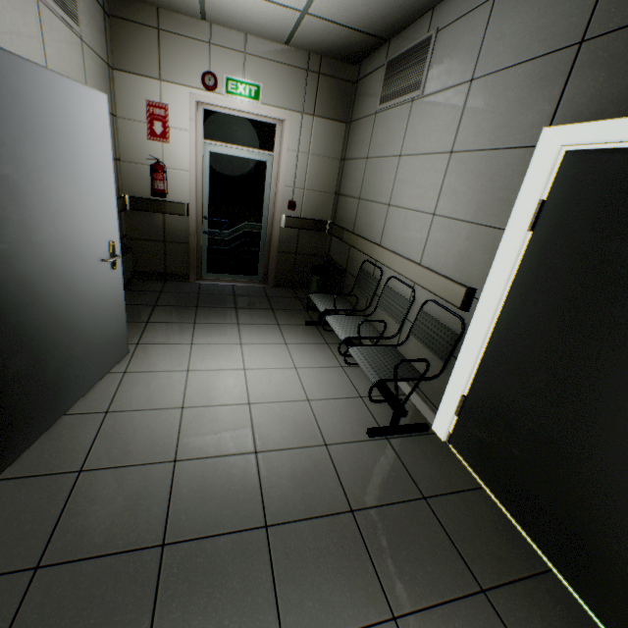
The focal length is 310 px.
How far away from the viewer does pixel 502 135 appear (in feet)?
6.84

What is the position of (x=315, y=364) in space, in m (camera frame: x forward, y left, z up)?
(3.26, -0.02, -0.52)

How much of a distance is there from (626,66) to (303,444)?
270cm

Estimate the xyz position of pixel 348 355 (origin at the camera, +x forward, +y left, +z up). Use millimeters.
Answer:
(2955, -328, -392)

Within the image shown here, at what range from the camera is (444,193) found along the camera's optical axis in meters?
2.61

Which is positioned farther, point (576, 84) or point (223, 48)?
point (223, 48)

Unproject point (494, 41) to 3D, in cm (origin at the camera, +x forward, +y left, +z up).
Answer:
(218, -125, 189)

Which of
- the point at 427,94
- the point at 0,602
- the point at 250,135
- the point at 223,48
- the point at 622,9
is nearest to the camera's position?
the point at 0,602

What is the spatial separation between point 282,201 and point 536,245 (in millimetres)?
3750

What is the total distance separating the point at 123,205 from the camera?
161 inches

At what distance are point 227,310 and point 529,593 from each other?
3718 mm

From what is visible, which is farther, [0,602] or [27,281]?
[27,281]

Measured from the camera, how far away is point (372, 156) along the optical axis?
12.6 ft

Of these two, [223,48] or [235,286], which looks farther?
[235,286]

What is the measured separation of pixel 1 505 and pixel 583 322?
306 centimetres

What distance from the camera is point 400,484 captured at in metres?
2.05

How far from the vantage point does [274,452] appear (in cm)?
213

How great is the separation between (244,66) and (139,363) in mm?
3890

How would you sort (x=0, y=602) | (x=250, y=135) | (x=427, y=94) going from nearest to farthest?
(x=0, y=602) < (x=427, y=94) < (x=250, y=135)

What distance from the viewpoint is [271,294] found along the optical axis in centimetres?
498

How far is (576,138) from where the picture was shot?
1.62 metres

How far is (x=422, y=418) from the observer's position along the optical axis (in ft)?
8.88

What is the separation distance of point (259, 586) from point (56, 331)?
1841 millimetres
